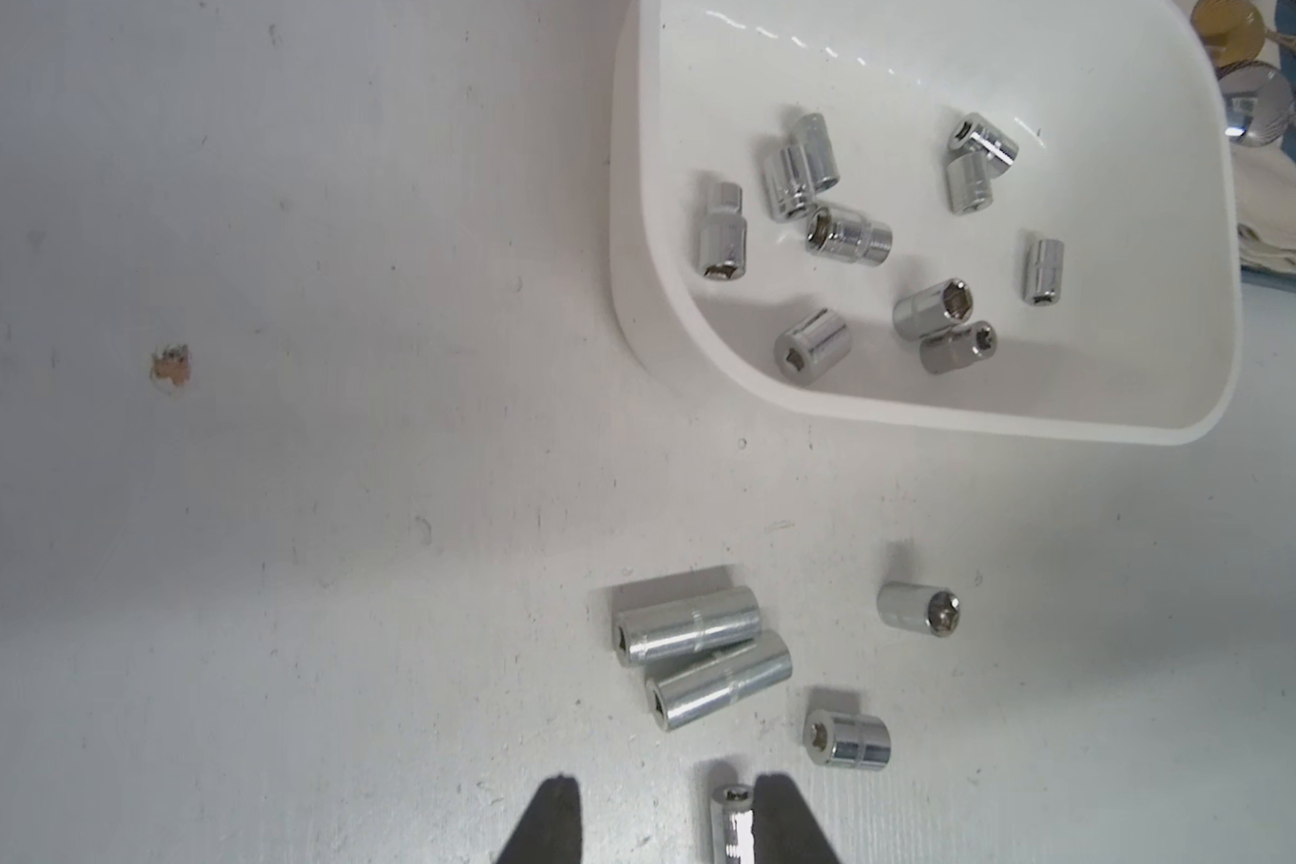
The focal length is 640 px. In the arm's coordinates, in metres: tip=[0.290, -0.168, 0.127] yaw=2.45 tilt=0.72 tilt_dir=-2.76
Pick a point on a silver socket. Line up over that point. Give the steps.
Silver socket: at (748, 668)
Spot straight below the gripper: (483, 646)
Offset right in the picture ≈ 0.085 m
Offset up in the picture ≈ -0.010 m
Picture right, in the arm's axes = (cos(yaw), sin(yaw)) = (cos(2.45), sin(2.45)) = (-0.770, 0.638)
Picture up, in the arm's axes = (-sin(yaw), cos(yaw)) = (-0.638, -0.770)
Move = offset right × picture right + offset up × picture up = 0.085 × (-0.770, 0.638) + (-0.010) × (-0.638, -0.770) = (-0.059, 0.062) m
Target = tip + move = (0.290, -0.168) + (-0.059, 0.062) = (0.231, -0.106) m
Distance to move = √((-0.059)² + 0.062²) = 0.086 m
Lined up before the move (within 0.02 m)? 0.086 ≥ 0.02, so no
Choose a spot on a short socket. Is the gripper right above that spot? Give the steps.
Short socket: at (938, 308)
Spot straight below the gripper: (483, 646)
Offset right in the picture ≈ 0.173 m
Offset up in the picture ≈ 0.114 m
Picture right, in the arm's axes = (cos(yaw), sin(yaw)) = (cos(2.45), sin(2.45)) = (-0.770, 0.638)
Picture up, in the arm's axes = (-sin(yaw), cos(yaw)) = (-0.638, -0.770)
Move = offset right × picture right + offset up × picture up = 0.173 × (-0.770, 0.638) + 0.114 × (-0.638, -0.770) = (-0.206, 0.023) m
Target = tip + move = (0.290, -0.168) + (-0.206, 0.023) = (0.084, -0.145) m
Distance to move = √((-0.206)² + 0.023²) = 0.207 m
Lined up (within 0.02 m)? 0.207 ≥ 0.02, so no
